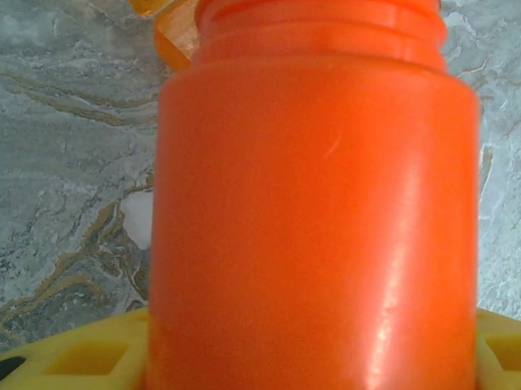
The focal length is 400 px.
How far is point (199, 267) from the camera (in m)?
0.055
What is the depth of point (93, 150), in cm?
13.5
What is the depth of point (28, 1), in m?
0.134
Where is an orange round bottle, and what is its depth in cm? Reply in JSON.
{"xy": [318, 212], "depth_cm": 5.2}
